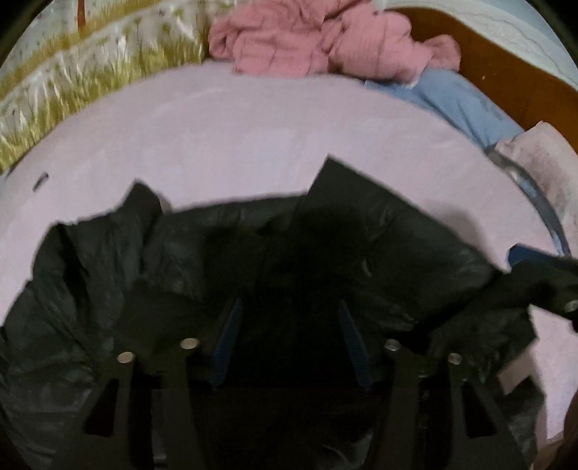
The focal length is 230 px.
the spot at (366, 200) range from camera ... 138 mm
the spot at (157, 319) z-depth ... 123 mm
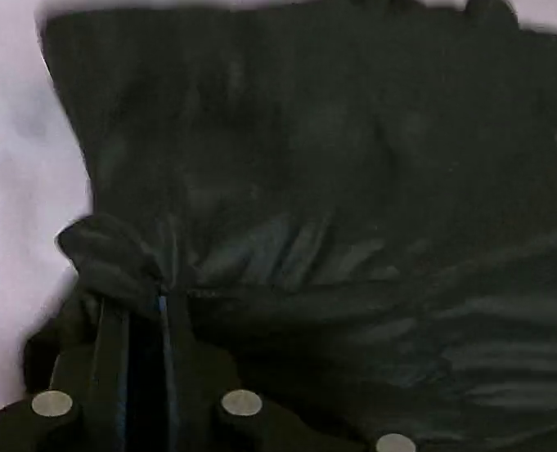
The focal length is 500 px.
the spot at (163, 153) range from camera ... 179 mm
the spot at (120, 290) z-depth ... 112 mm
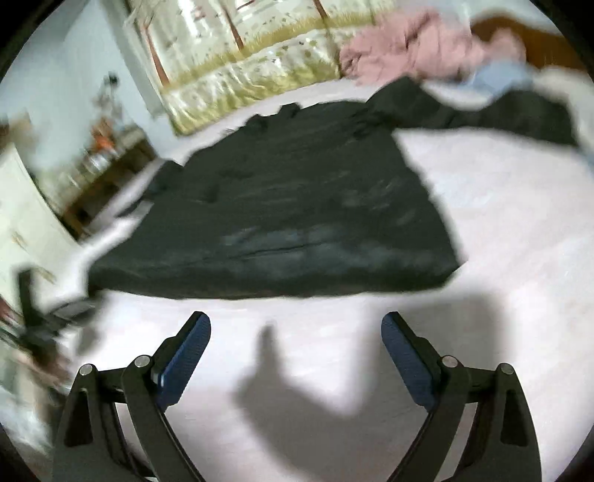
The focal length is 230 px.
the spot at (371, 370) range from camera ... 124 mm
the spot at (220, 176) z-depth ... 418 mm
